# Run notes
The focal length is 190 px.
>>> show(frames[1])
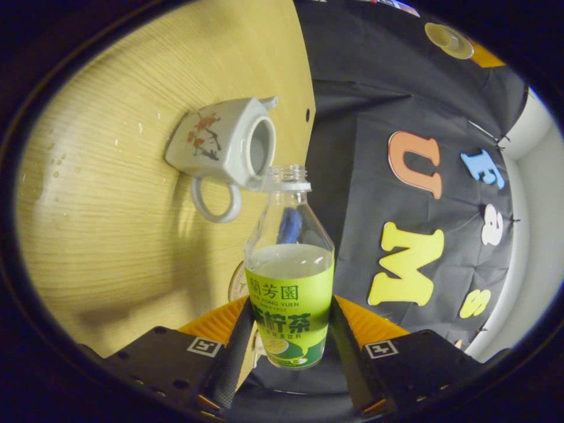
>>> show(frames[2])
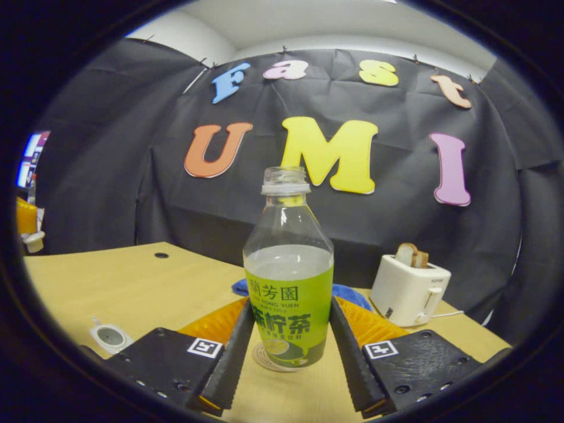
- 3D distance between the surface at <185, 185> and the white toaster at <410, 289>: 91.3 cm
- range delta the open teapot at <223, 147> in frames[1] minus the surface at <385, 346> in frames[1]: 4.5 cm
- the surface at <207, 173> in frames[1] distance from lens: 11.5 cm
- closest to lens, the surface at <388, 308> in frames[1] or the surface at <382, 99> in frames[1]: The surface at <388, 308> in frames[1]
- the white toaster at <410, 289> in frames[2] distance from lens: 29.6 cm
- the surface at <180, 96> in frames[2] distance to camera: 85.8 cm
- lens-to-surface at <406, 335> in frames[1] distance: 5.7 cm
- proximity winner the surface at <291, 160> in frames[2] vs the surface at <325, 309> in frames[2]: The surface at <325, 309> in frames[2]
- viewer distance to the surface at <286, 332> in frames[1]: 10.0 cm
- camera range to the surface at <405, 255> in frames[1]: 58.8 cm
